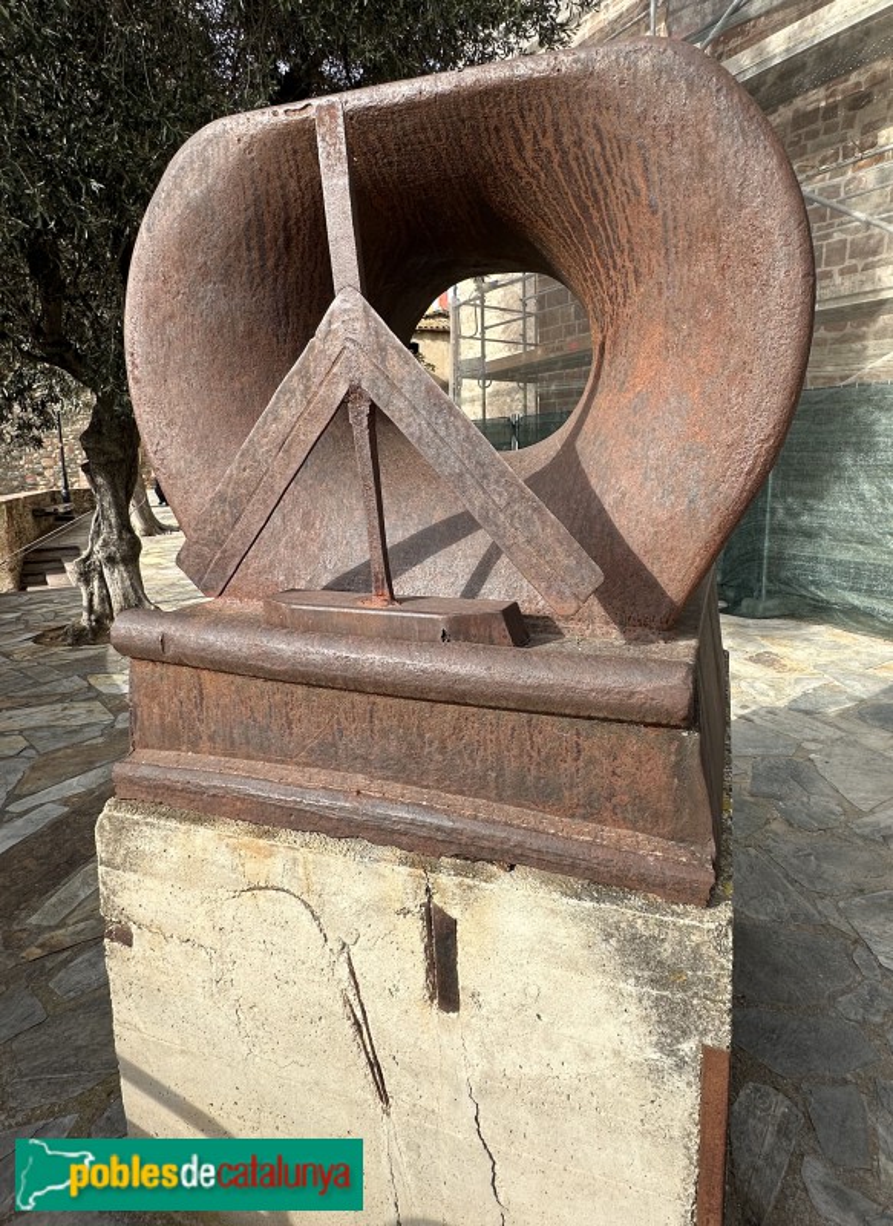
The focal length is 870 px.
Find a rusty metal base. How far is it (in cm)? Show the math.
Pixel: (440, 740)
Edge pixels: (132, 704), (720, 773)
Size in the image = √((720 - 132)² + (773 - 704)²) = 592 px
Actual size ≈ 74.8 cm
Distance = focal length × actual size / size in the image = 870 × 74.8 / 592 = 109.9 cm
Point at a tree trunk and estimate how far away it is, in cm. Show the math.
Pixel: (109, 520)
Edge pixels: (103, 636), (112, 391)
Size in the image = √((112 - 103)² + (636 - 391)²) = 245 px
Actual size ≈ 125.6 cm
Distance = focal length × actual size / size in the image = 870 × 125.6 / 245 = 446.0 cm
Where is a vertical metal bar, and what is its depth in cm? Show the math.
Pixel: (351, 278)
Edge pixels: (328, 103), (383, 599)
Size in the image = √((383 - 328)² + (599 - 103)²) = 499 px
Actual size ≈ 62.7 cm
Distance = focal length × actual size / size in the image = 870 × 62.7 / 499 = 109.3 cm
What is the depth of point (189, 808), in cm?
122.3
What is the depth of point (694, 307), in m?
1.027
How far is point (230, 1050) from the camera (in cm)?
127.1
